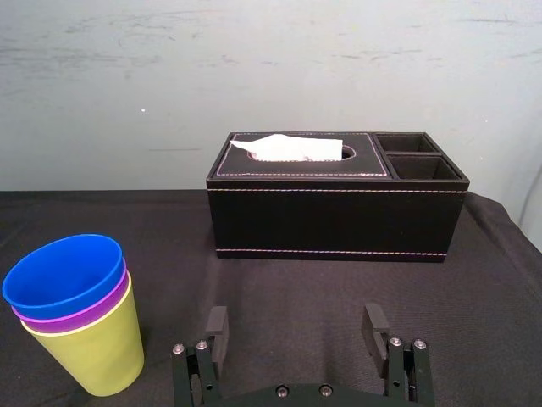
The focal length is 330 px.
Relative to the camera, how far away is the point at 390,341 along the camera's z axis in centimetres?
15.1

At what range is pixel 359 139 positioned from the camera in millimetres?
381

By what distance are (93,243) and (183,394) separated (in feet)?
0.443

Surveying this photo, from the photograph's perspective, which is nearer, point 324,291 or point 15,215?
point 324,291

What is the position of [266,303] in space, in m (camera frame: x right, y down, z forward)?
(-0.007, 0.087, 0.306)

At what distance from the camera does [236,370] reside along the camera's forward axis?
0.826 ft

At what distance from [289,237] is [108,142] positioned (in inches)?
22.77

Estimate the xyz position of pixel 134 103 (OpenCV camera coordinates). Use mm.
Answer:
(-291, -218, 688)

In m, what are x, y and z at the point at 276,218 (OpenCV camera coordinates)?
(0.002, 0.009, 0.327)

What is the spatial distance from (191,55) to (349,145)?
42.1 cm

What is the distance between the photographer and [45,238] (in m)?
0.399

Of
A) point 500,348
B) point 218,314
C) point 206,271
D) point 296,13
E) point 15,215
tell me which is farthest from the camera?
point 296,13

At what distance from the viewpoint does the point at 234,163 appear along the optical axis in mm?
337

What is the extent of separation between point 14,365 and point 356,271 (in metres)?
0.303

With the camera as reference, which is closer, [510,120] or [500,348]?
[500,348]

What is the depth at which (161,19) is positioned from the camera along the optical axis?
60.2cm

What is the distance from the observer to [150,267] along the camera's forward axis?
13.86 inches

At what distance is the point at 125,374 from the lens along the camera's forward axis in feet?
0.764

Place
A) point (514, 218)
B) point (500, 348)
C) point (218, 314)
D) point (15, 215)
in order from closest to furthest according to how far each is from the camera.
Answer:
point (218, 314), point (500, 348), point (15, 215), point (514, 218)

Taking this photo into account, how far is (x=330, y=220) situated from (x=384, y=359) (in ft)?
0.611

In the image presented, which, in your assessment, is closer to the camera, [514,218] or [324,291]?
[324,291]

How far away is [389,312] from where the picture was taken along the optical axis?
294 mm

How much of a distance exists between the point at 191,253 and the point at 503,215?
377 mm
